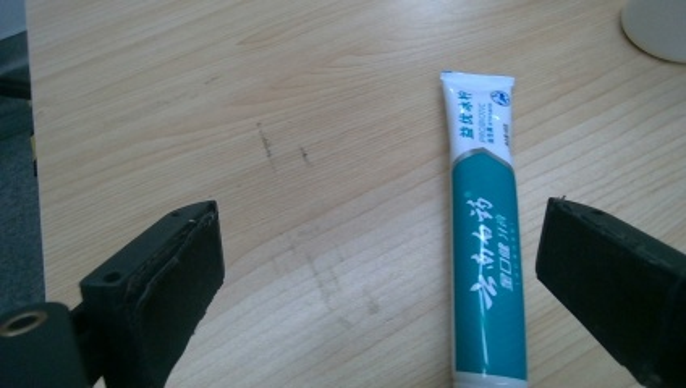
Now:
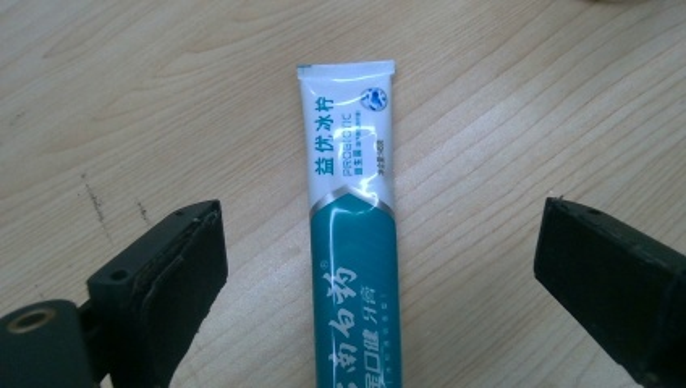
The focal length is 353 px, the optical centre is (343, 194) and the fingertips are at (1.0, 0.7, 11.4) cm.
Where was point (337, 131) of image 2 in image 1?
[475, 113]
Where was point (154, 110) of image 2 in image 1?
[320, 88]
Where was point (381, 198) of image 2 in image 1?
[507, 160]
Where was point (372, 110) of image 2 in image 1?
[500, 105]
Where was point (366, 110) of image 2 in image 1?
[495, 104]
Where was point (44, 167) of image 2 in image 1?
[227, 114]
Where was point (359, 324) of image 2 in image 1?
[496, 238]
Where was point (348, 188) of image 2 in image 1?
[485, 149]
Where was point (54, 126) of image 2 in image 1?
[239, 88]
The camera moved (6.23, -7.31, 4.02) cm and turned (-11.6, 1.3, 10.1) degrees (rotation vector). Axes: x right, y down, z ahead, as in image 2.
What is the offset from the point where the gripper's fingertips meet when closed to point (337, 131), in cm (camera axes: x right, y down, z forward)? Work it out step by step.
Match in image 1: (475, 113)
Lens distortion: small
With the camera's turn undone = (475, 113) rotated by (11.6, -1.3, -10.1) degrees = (452, 11)
Disparity in y = 11 - 131 = -120 px
Pixels from centre = 11 - 194 = -183 px
Depth = (focal length × move down - pixels from centre × move ahead) / disparity = (353 × (-7.31) - (-183) × 4.02) / (-120) = (-2580.43 - (-735.66)) / (-120) = -1844.77 / (-120) = 15.4 cm
Right of the camera = (x - centre x) × depth / focal length = (337 - 343) × 15.4 / 353 = -0.3 cm
Down from the camera = (y - centre y) × depth / focal length = (131 - 194) × 15.4 / 353 = -2.7 cm
From the fingertips = (right, down, depth) - fingertips = (-0.3, -2.7, 15.4) - (1.0, 0.7, 11.4) = (-1.3, -3.4, 4.0) cm
Between the fingers? no
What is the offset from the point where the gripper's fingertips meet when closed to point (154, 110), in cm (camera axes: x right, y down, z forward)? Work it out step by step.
Match in image 1: (320, 88)
Lens distortion: small
With the camera's turn undone = (320, 88) rotated by (11.6, -1.3, -10.1) degrees = (283, 11)
Disparity in x = 283 - 154 = 129 px
Pixels from centre = 283 - 343 = -60 px
Depth = (focal length × move right - pixels from centre × move ahead) / disparity = (353 × 6.23 - (-60) × 4.02) / 129 = (2199.19 - (-241.2)) / 129 = 2440.39 / 129 = 18.9 cm
Right of the camera = (x - centre x) × depth / focal length = (154 - 343) × 18.9 / 353 = -10.1 cm
Down from the camera = (y - centre y) × depth / focal length = (110 - 194) × 18.9 / 353 = -4.5 cm
From the fingertips = (right, down, depth) - fingertips = (-10.1, -4.5, 18.9) - (1.0, 0.7, 11.4) = (-11.1, -5.2, 7.5) cm
Between the fingers? no
